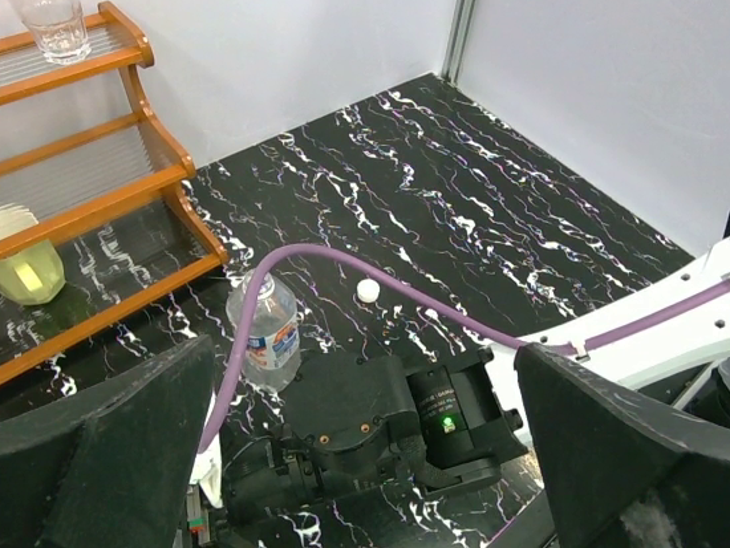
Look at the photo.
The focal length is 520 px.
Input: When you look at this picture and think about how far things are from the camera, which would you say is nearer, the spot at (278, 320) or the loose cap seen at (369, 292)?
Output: spot at (278, 320)
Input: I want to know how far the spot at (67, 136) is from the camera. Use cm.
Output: 68.1
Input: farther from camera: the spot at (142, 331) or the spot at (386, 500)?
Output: spot at (142, 331)
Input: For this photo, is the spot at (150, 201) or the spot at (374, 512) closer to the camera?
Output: spot at (374, 512)
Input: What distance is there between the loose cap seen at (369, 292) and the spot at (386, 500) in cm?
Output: 27.9
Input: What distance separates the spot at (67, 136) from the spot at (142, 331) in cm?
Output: 27.5
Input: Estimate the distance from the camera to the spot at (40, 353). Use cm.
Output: 62.9
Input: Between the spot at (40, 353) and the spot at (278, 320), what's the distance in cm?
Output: 32.6
